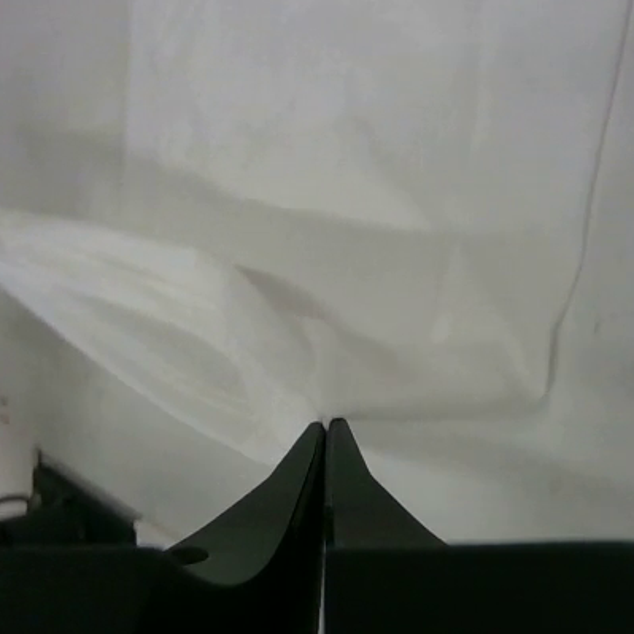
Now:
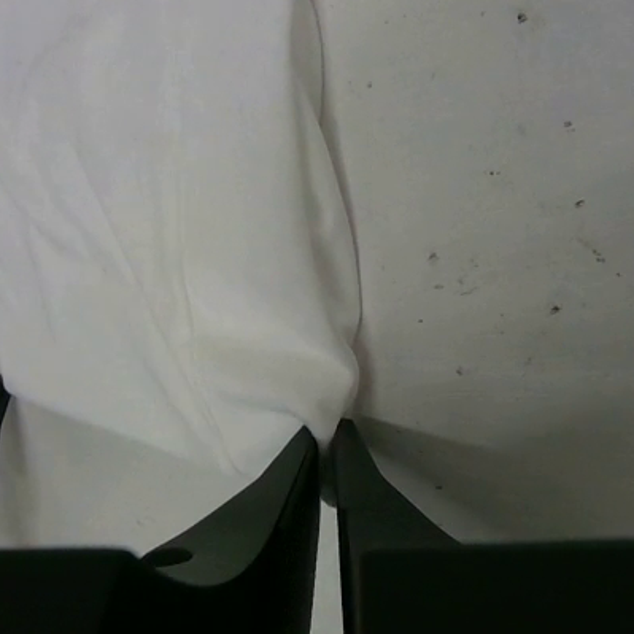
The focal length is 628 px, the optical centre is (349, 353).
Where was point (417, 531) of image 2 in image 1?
on the gripper
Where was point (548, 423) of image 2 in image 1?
out of view
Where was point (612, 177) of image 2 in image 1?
out of view
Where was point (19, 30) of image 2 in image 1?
out of view
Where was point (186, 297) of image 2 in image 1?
out of view
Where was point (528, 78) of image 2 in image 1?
out of view
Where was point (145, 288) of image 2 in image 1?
out of view
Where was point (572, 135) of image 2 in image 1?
out of view
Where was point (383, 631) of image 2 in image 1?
on the gripper
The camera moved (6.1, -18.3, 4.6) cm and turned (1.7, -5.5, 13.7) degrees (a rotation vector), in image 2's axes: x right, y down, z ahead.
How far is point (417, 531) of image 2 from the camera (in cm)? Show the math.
Same point in image 1: it moves with the camera, so can't triangulate
Depth by eye ≈ 8.3 cm
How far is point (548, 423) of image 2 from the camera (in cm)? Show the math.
Same point in image 1: out of view, so can't triangulate
Depth by eye ≈ 11.1 cm
